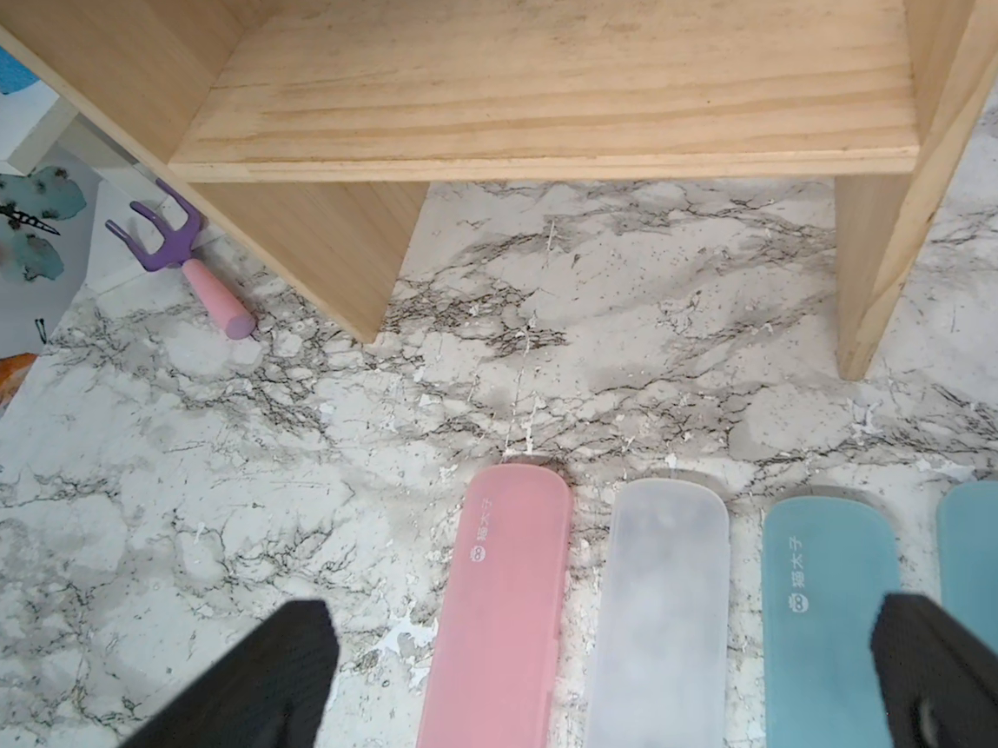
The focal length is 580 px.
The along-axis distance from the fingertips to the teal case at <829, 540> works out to 19 centimeters.
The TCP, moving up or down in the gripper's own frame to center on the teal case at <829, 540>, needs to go 18 centimeters down.
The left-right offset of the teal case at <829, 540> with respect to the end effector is 14 centimeters right.
